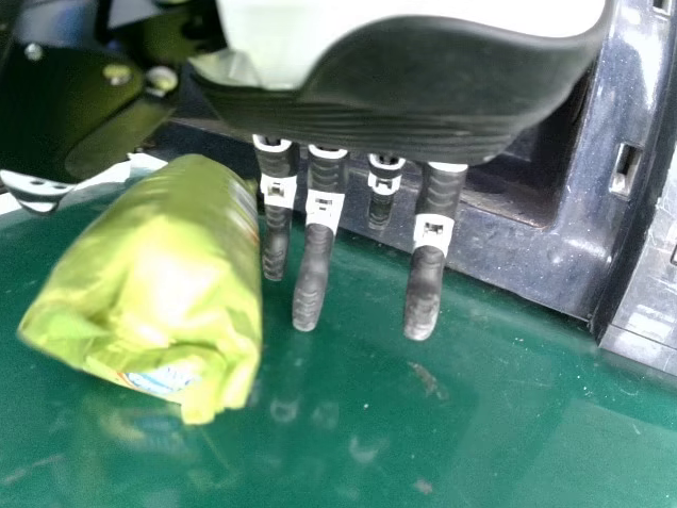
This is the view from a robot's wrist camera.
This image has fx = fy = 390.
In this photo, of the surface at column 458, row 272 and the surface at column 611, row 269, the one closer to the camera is the surface at column 611, row 269.
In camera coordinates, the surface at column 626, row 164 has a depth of 0.15 m.
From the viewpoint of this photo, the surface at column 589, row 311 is 0.17 m away.
